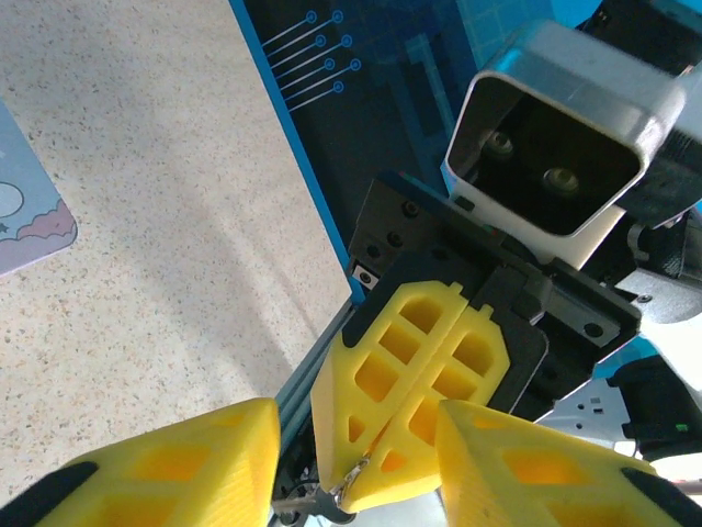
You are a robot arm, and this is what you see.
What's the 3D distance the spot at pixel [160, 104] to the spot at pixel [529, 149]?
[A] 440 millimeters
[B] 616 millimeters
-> A
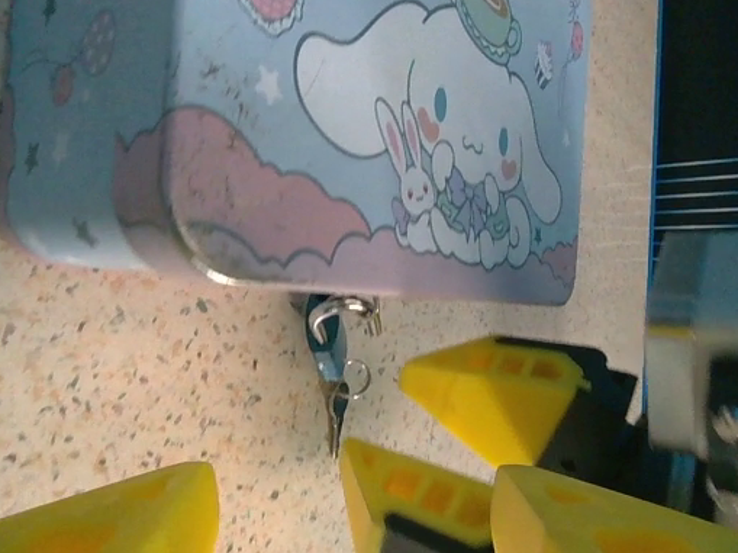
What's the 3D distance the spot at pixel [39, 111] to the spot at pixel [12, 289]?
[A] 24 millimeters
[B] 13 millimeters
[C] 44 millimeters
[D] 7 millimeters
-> C
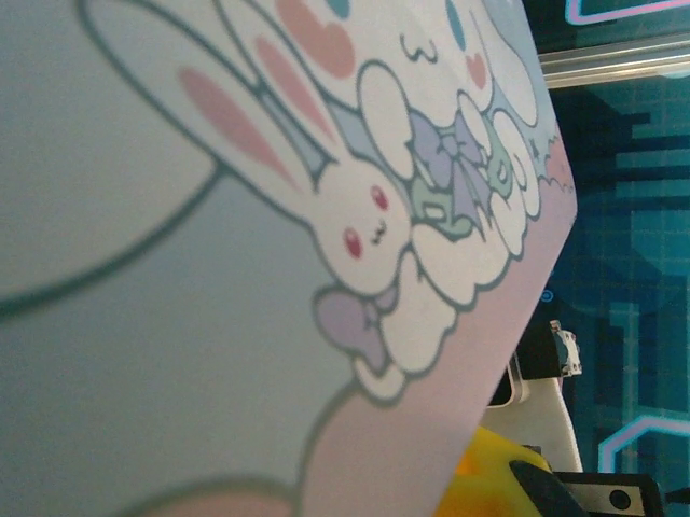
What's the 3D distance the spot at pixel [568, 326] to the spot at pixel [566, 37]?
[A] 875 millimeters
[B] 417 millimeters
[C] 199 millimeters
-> B
